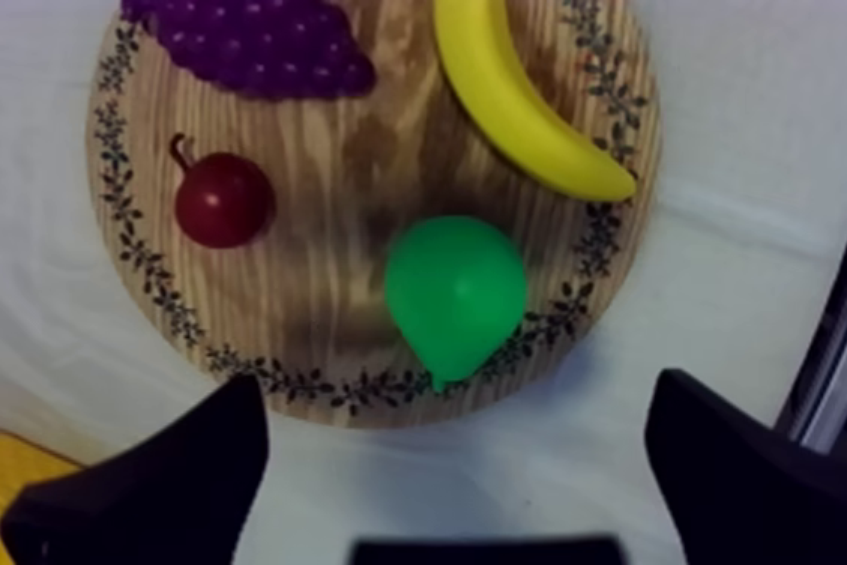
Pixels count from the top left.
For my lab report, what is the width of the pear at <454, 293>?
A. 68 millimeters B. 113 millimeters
A. 68 millimeters
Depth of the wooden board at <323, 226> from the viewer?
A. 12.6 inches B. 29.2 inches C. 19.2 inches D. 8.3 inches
A. 12.6 inches
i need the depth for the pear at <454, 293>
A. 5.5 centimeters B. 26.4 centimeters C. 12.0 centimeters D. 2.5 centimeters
B. 26.4 centimeters
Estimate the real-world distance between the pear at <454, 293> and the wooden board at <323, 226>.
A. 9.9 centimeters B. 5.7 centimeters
A. 9.9 centimeters
